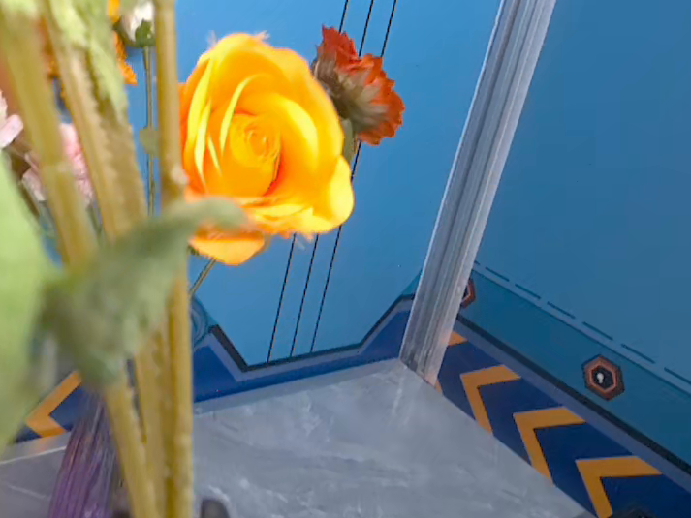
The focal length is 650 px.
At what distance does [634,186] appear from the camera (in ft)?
2.730

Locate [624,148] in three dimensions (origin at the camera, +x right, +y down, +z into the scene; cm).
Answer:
(29.7, -12.4, 83.2)

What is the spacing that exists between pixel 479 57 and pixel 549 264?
257 mm

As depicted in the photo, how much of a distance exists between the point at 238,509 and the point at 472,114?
0.552 meters

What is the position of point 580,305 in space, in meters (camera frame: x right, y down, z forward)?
(0.261, 0.043, 0.890)

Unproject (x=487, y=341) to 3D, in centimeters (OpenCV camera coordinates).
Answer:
(17.5, 9.6, 98.4)

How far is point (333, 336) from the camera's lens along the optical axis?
929mm

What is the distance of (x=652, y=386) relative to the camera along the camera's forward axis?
0.848m

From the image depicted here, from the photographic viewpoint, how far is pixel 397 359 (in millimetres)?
1044

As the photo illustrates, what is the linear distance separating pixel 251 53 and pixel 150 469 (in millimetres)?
168

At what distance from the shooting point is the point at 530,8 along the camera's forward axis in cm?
85.4

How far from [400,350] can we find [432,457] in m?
0.229

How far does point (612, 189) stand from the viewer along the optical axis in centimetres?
84.8

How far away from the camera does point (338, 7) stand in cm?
69.6

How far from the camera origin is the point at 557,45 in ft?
2.839

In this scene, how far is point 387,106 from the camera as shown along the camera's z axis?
0.521 m
